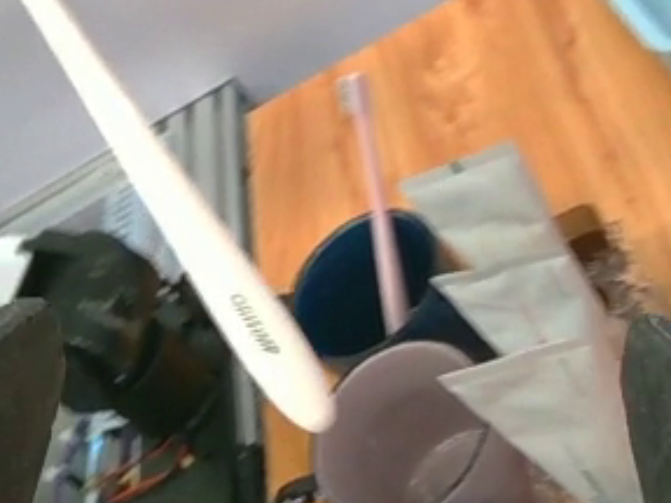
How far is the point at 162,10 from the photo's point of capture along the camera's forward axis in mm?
799

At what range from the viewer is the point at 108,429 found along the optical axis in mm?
684

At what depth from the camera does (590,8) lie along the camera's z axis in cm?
66.5

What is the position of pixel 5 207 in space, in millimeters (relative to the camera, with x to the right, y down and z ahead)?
(-301, -42, 931)

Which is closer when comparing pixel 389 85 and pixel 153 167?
pixel 153 167

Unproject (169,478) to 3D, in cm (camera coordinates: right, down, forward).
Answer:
(-10.0, 13.7, 62.2)

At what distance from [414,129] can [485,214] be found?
305 mm

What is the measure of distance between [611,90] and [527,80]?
0.215 ft

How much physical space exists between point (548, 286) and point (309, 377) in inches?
5.43

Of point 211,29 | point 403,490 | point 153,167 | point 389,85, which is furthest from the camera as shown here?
point 211,29

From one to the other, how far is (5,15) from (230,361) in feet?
1.142

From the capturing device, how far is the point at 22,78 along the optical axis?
83.1 centimetres

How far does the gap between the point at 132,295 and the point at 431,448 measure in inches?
7.38

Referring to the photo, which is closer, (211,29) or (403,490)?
(403,490)

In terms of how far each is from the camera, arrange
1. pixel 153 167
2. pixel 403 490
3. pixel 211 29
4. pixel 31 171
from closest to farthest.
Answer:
pixel 153 167 < pixel 403 490 < pixel 211 29 < pixel 31 171

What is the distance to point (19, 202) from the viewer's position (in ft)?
3.031

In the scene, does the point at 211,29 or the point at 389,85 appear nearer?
the point at 389,85

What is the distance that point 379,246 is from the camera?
20.59 inches

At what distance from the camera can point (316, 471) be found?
0.455m

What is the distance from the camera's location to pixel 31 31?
31.49 inches

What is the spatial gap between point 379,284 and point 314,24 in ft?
1.129

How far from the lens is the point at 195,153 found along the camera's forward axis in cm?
82.2

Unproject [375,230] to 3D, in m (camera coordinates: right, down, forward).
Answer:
(0.021, -0.011, 0.524)
